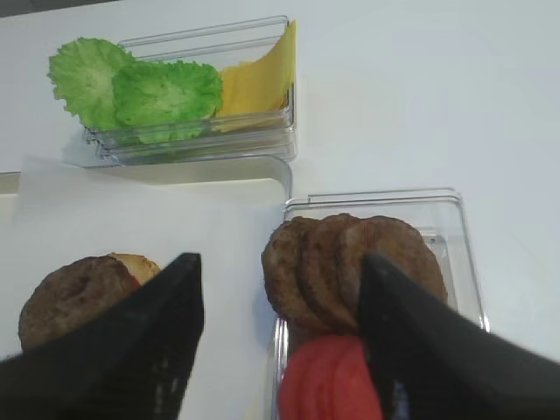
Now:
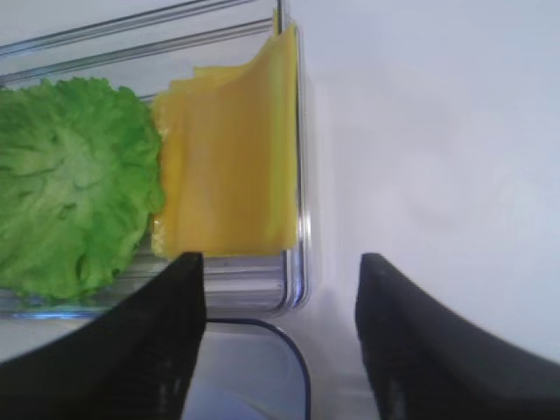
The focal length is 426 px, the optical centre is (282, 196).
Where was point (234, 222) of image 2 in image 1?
[261, 102]
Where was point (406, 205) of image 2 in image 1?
[340, 121]
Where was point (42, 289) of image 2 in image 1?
[150, 141]
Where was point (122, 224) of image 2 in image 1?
[199, 115]
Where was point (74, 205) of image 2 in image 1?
[170, 111]
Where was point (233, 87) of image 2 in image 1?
[262, 60]
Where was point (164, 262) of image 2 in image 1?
[217, 137]
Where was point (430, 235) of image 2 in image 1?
[352, 132]
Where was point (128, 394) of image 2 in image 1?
on the gripper
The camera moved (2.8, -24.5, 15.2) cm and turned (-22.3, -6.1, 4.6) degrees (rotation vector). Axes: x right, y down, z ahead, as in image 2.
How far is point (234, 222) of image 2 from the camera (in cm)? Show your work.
Match in image 1: (261, 102)
Lens distortion: small
Corrected for the turn = (261, 102) rotated by (22.3, 6.1, -4.6) degrees = (291, -99)
Disparity in y = -99 - 222 = -321 px
Pixels from centre = -99 - 196 = -295 px
Depth = (focal length * move down - pixels from centre * move ahead) / disparity = (426 * (-24.5) - (-295) * 15.2) / (-321) = (-10437 - (-4484)) / (-321) = -5953 / (-321) = 18.5 cm
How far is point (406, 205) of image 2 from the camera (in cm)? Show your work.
Match in image 1: (340, 121)
Lens distortion: small
Corrected for the turn = (340, 121) rotated by (22.3, 6.1, -4.6) degrees = (387, -85)
Disparity in y = -85 - 205 = -290 px
Pixels from centre = -85 - 196 = -281 px
Depth = (focal length * move down - pixels from centre * move ahead) / disparity = (426 * (-24.5) - (-281) * 15.2) / (-290) = (-10437 - (-4271.2)) / (-290) = -6165.8 / (-290) = 21.3 cm
